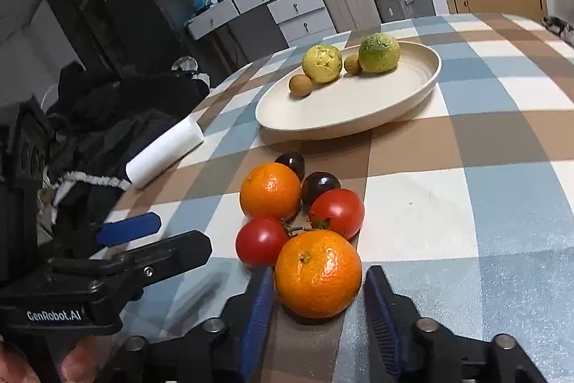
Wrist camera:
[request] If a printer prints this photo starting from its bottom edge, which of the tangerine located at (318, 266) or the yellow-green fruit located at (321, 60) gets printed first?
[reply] the tangerine
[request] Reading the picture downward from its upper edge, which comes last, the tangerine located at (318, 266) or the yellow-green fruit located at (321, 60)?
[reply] the tangerine
